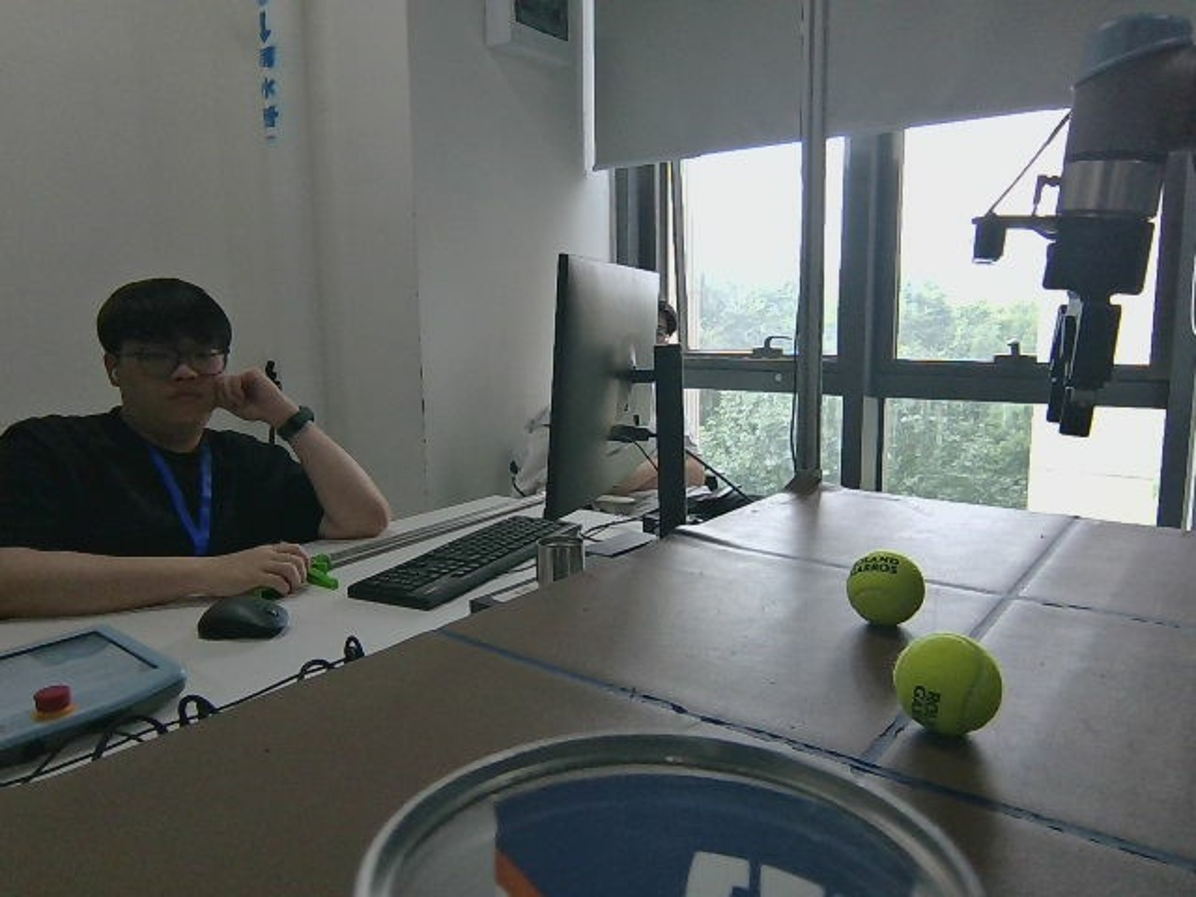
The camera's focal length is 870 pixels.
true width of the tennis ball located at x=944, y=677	6.5 centimetres
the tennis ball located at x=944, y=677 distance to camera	56.6 centimetres
